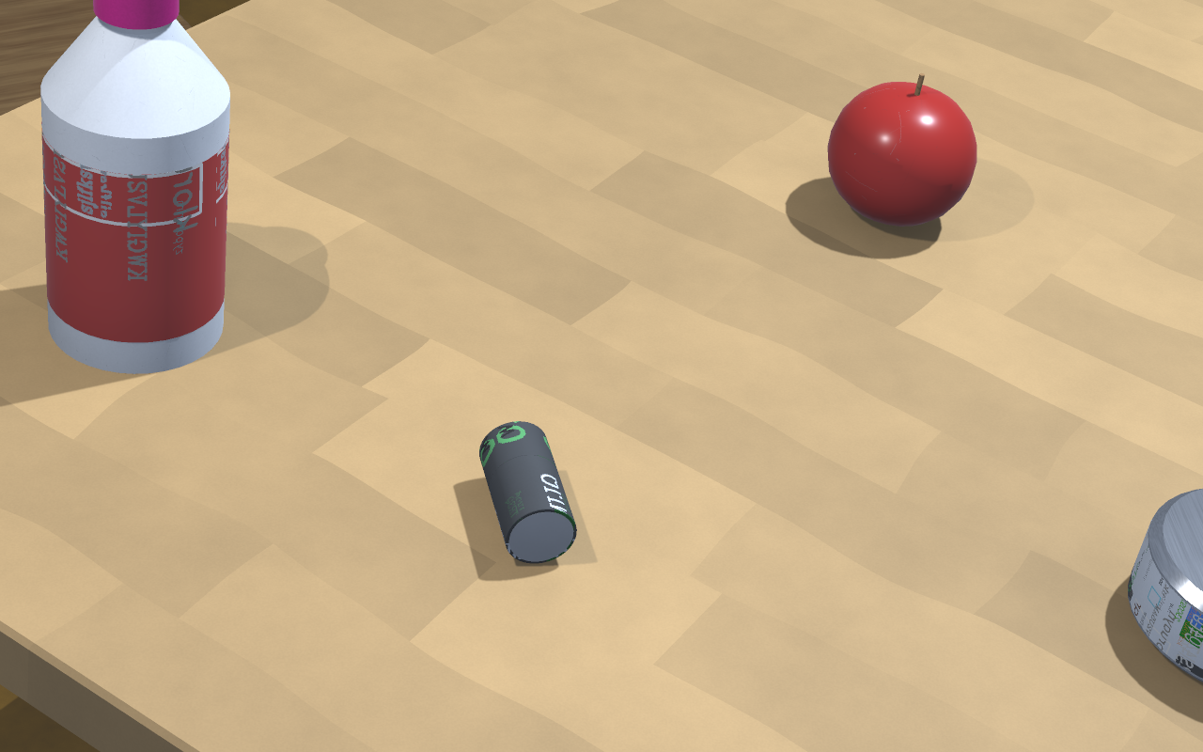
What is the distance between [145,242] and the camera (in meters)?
0.763

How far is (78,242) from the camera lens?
76.6 centimetres

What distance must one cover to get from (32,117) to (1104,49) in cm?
57.5

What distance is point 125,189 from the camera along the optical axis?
74.8cm

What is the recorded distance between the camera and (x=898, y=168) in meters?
0.920

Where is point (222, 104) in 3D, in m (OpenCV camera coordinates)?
(-0.139, -0.099, 0.759)

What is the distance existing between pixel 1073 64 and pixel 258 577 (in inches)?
23.54

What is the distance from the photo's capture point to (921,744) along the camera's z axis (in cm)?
69.7

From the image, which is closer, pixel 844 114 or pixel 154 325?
pixel 154 325

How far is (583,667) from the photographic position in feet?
2.310

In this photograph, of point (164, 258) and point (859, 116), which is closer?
point (164, 258)

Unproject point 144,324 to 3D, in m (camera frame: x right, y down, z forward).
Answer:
(-0.173, -0.019, 0.785)

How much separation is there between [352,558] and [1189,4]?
0.695 meters

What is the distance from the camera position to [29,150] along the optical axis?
0.914m

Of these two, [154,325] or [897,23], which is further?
[897,23]

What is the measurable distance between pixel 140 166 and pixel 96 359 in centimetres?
9.1

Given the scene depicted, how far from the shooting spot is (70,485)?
0.743 meters
